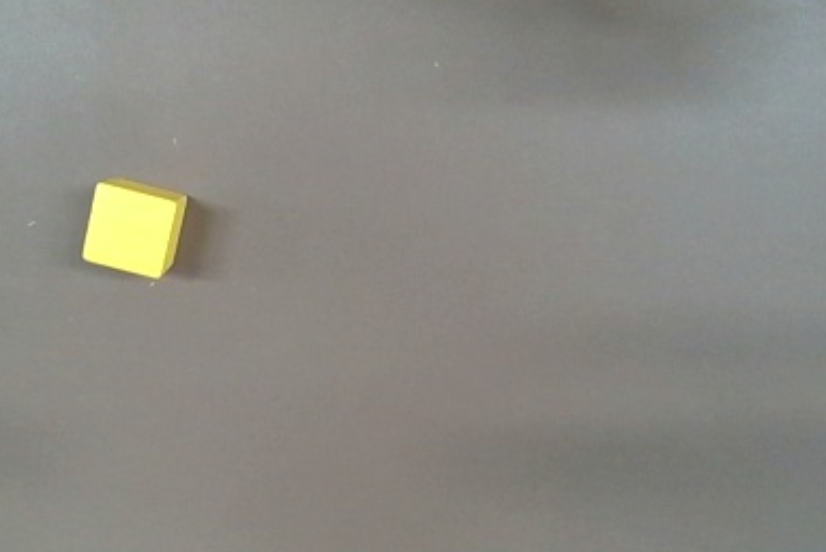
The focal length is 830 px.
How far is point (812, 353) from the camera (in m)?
0.556
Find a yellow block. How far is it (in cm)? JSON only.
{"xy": [134, 220], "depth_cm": 50.1}
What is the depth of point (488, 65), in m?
0.523
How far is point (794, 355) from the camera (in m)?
0.556
